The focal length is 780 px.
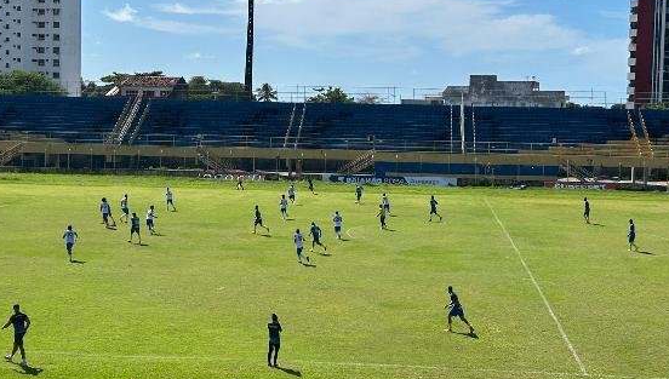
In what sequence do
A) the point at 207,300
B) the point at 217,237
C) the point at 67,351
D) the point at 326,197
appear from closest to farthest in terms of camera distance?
the point at 67,351, the point at 207,300, the point at 217,237, the point at 326,197

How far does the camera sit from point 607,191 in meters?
66.5

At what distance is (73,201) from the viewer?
171ft

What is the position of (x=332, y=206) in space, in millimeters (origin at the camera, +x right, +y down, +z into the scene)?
(-122, 1132, 52310)

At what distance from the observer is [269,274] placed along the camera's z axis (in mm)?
29388

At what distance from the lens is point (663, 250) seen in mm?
36534

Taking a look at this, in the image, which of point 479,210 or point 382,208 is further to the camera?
point 479,210

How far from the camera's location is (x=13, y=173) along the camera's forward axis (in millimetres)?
72429

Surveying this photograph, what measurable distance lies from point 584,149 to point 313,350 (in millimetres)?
65781

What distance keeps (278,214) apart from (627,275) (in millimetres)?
22119

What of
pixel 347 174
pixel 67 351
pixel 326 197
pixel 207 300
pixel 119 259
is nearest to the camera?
pixel 67 351

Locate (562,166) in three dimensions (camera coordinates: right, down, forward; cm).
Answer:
(2215, -223, 7617)

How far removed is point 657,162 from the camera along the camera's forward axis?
2870 inches

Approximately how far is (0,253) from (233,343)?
53.4ft

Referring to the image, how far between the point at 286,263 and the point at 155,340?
1179 centimetres

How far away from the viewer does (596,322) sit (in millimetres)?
23074

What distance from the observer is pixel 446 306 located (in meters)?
22.4

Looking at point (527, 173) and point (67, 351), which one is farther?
point (527, 173)

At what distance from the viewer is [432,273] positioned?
30.1 metres

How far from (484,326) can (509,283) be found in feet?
20.1

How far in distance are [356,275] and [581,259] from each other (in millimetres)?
10496

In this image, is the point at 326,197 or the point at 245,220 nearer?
the point at 245,220

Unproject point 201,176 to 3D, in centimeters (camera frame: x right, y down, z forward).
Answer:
(-1253, -126, 7401)
